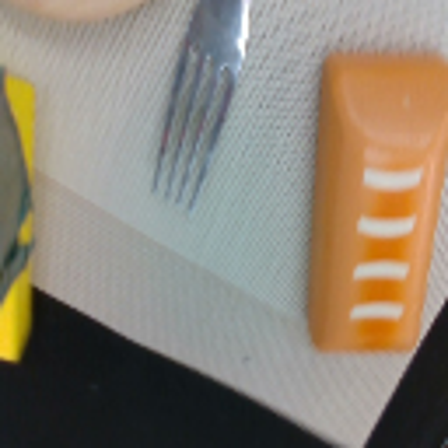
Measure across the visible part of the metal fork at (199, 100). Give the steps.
Physical span ≈ 2.1 cm
Edges: (173, 94), (224, 106)
Apparent span = √((224 - 173)² + (106 - 94)²) = 52 px
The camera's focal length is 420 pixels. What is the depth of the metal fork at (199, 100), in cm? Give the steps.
Distance = focal length × physical span / apparent span = 420 × 2.1 / 52 = 17.0 cm
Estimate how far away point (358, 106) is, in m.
0.156
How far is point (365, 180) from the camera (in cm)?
16.1
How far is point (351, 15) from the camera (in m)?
0.167
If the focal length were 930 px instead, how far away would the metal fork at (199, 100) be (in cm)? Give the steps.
Distance = focal length × physical span / apparent span = 930 × 2.1 / 52 = 37.6 cm
